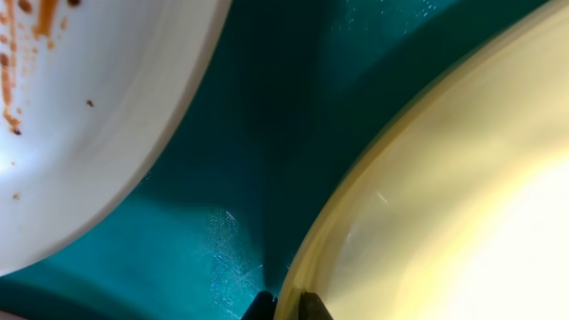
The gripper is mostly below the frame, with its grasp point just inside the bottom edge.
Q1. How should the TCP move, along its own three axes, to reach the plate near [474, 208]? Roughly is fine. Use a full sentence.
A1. Along the gripper's own axes, the plate near [474, 208] is offset from the fingertips by 5 centimetres right, 3 centimetres up and 0 centimetres forward.

